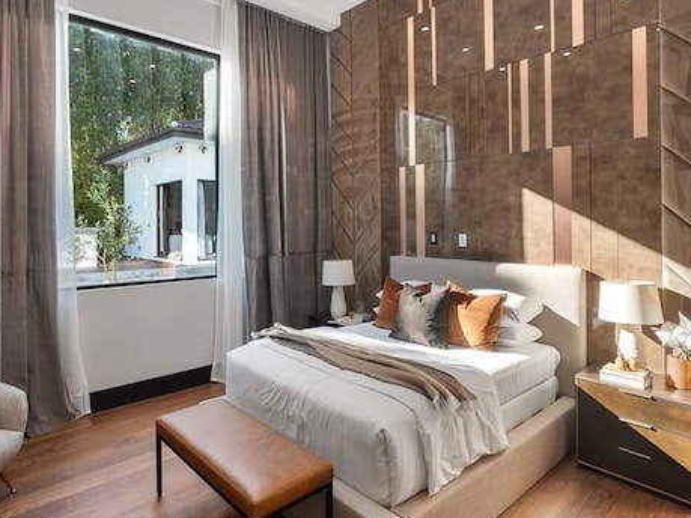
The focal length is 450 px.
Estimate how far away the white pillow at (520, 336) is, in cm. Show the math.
Edge pixels: (497, 338), (542, 333)
True size ≈ 29.9 cm
Size in the image = √((542 − 497)² + (338 − 333)²) = 45 px
Distance = focal length × true size / size in the image = 450 × 29.9 / 45 = 299.0 cm
